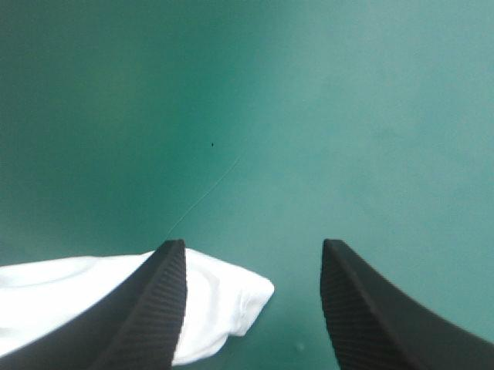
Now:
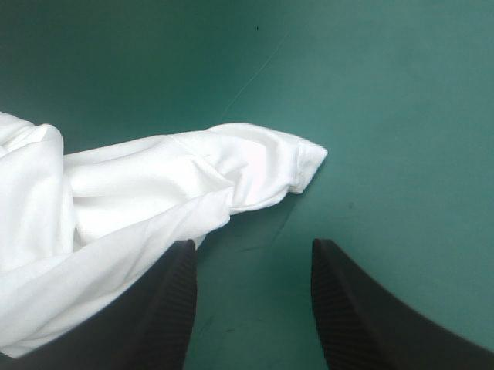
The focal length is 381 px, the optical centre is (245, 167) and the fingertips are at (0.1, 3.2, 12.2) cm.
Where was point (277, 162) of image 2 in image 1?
[218, 305]
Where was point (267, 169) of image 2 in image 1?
[208, 311]
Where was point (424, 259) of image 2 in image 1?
out of view
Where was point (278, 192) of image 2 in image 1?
[216, 341]
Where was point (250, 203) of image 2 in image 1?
[183, 355]
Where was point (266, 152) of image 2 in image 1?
[209, 289]
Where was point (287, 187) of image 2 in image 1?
[227, 335]
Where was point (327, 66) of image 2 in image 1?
[280, 191]
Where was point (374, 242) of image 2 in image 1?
out of view
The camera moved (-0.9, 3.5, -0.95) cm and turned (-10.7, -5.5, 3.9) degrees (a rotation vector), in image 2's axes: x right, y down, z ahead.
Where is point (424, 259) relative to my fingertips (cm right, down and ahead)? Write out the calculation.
In image 1: out of view, so can't triangulate
Estimated depth: about 22.3 cm
Right of the camera = (x - centre x) * depth / focal length = (424 - 245) * 22.3 / 381 = 10.5 cm
Down from the camera = (y - centre y) * depth / focal length = (259 - 167) * 22.3 / 381 = 5.4 cm
Offset = (right, down, depth) - fingertips = (10.5, 5.4, 22.3) - (0.1, 3.2, 12.2) = (10.4, 2.2, 10.1) cm
Would closing now pinch that exact spot? no
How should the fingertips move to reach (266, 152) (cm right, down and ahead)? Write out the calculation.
In image 1: (209, 289)
Lens distortion: small
Corrected for the turn = (209, 289) rotated by (10.7, 5.5, -3.9) degrees = (252, 215)
Disparity in y = 215 - 152 = 63 px
Pixels from centre = 215 - 167 = 48 px
Depth = (focal length * move down - pixels from centre * move ahead) / disparity = (381 * 3.5 - 48 * (-0.95)) / 63 = (1333.5 - (-45.6)) / 63 = 1379.1 / 63 = 21.9 cm
Right of the camera = (x - centre x) * depth / focal length = (266 - 245) * 21.9 / 381 = 1.2 cm
Down from the camera = (y - centre y) * depth / focal length = (152 - 167) * 21.9 / 381 = -0.9 cm
Offset = (right, down, depth) - fingertips = (1.2, -0.9, 21.9) - (0.1, 3.2, 12.2) = (1.1, -4.1, 9.7) cm
Would closing now pinch that exact spot? no
